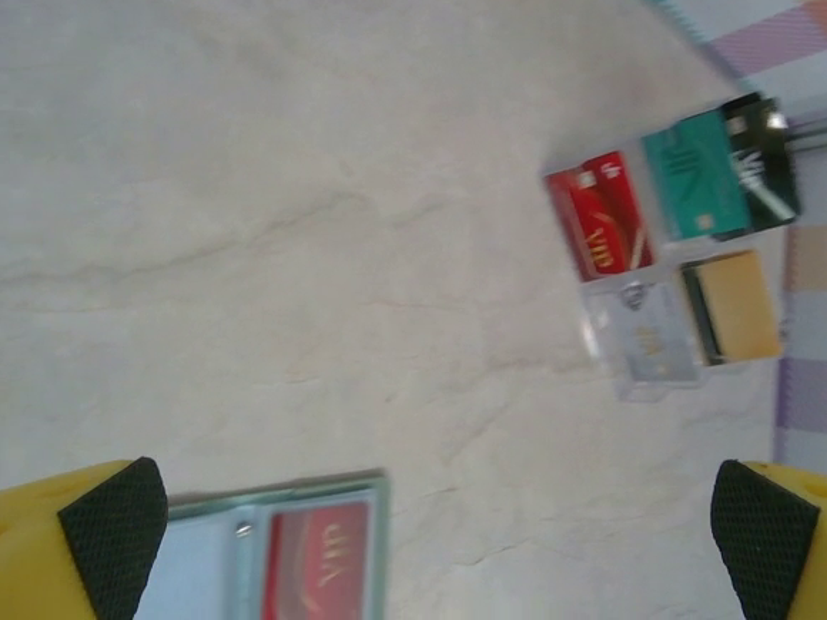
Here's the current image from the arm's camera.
Checking: how far is the red credit card located at <317, 556> from my camera right now? Roughly is fine.
Roughly 275 mm.
How far must the jaws travel forward to reach the level of the red VIP card located at <592, 195>? Roughly is fine.
The red VIP card located at <592, 195>: 316 mm.
The red credit card located at <317, 556> — how much sideways and how much up or down to line up? Roughly is fine.
Adjust 58 mm to the left and 172 mm down.
left/right distance from the fingertips to the red VIP card located at <592, 195>
Roughly is fine.
Best guess: 113 mm to the right.
